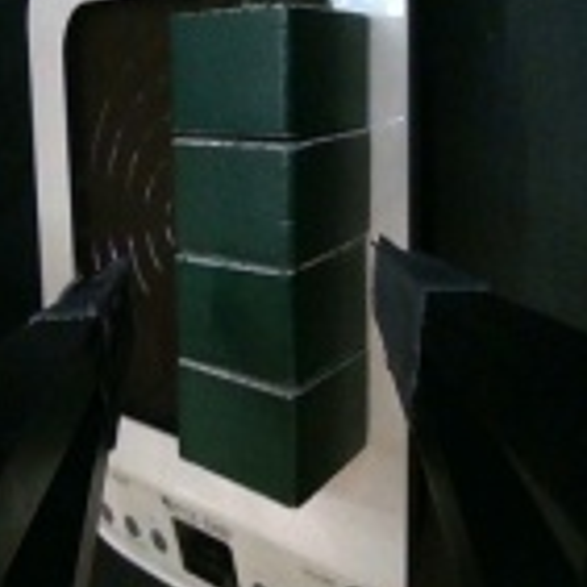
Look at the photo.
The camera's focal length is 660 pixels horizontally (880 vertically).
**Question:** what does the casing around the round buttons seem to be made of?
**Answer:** plastic, by the look of it

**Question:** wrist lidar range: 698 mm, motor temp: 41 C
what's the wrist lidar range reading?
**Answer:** 698 mm

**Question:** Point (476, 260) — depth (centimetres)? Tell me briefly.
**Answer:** 17.4 centimeters, roughly.

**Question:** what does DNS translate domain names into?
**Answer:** IP addresses

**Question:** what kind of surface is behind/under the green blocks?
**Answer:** black stovetop-like panel with a white frame

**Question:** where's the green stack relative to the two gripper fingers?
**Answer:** between them

